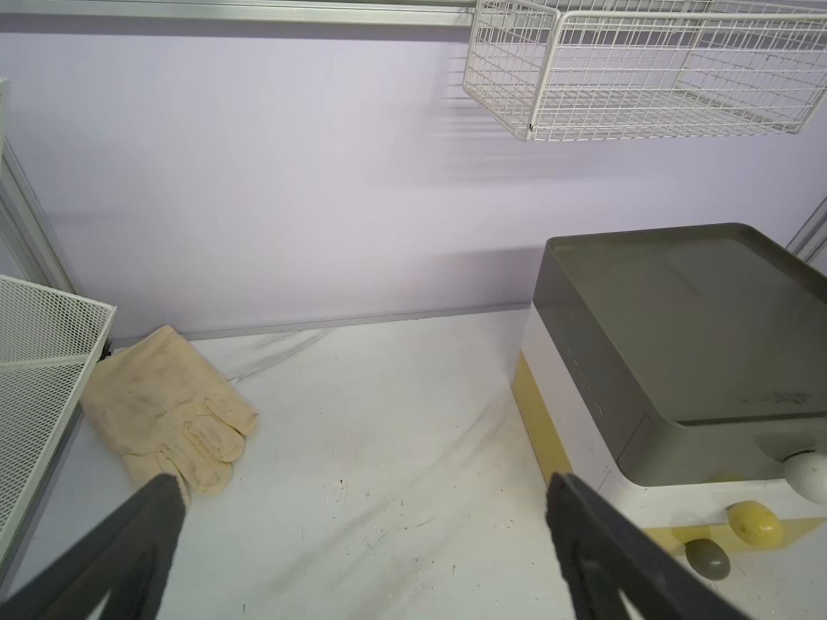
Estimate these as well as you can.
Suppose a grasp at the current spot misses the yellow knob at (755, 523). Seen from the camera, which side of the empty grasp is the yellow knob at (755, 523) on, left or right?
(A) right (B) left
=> A
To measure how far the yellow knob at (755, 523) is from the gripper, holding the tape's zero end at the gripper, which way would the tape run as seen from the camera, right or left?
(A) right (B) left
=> A
